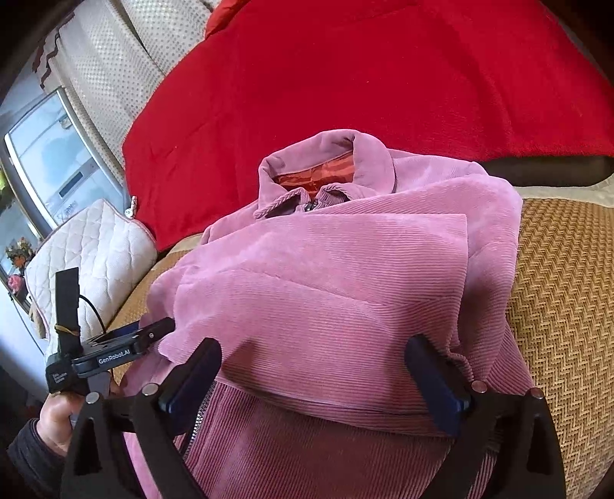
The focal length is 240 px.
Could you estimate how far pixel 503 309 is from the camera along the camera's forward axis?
0.306ft

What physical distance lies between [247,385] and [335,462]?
65mm

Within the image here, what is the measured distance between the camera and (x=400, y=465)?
3.21 inches

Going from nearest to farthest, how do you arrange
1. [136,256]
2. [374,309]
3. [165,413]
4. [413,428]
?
[165,413] < [413,428] < [374,309] < [136,256]

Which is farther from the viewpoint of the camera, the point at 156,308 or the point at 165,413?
the point at 156,308

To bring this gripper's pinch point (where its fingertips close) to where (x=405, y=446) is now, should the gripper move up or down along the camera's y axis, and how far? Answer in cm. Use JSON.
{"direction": "down", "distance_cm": 5.2}

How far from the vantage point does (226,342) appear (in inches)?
5.36

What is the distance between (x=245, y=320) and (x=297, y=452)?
0.087 metres

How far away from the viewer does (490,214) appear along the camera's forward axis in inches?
4.58

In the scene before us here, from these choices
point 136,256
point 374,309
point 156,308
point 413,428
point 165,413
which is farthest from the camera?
point 136,256

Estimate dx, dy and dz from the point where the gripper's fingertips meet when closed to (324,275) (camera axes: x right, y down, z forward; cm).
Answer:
(0.7, -3.3, 1.1)

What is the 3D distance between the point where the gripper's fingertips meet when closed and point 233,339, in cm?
4.9

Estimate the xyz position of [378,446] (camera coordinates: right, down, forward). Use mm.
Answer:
(35, 91, 94)

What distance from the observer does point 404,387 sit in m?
0.096

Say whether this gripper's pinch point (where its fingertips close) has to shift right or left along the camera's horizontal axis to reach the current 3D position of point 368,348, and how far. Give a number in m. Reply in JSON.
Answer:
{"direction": "right", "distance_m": 0.028}

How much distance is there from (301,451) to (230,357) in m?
0.070

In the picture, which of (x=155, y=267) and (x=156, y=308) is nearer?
(x=156, y=308)

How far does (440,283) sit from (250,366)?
0.364ft

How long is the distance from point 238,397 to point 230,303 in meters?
0.066

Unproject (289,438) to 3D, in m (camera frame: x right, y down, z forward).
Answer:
(-0.013, 0.099, 0.114)

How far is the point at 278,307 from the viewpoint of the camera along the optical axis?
0.137 meters

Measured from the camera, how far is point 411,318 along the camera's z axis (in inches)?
4.39

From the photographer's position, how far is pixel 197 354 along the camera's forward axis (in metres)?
0.094

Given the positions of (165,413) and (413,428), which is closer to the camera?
(165,413)

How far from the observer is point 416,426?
87 millimetres

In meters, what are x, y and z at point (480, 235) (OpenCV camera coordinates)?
(0.103, -0.021, 0.118)
